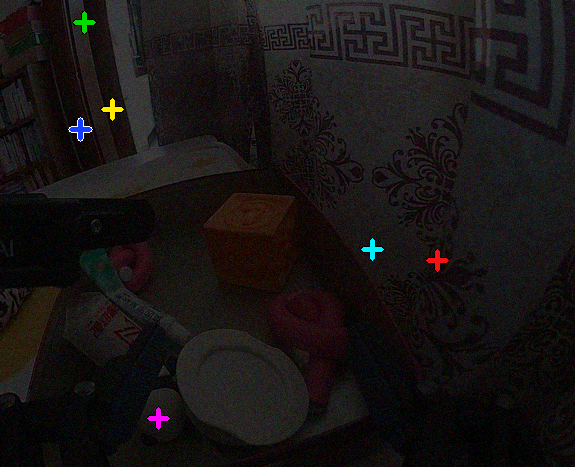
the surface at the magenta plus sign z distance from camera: 115 millimetres
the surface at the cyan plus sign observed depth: 294 millimetres
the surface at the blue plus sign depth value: 1250 millimetres
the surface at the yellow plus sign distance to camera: 2060 millimetres
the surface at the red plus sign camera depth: 114 millimetres
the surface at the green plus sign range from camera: 1054 millimetres
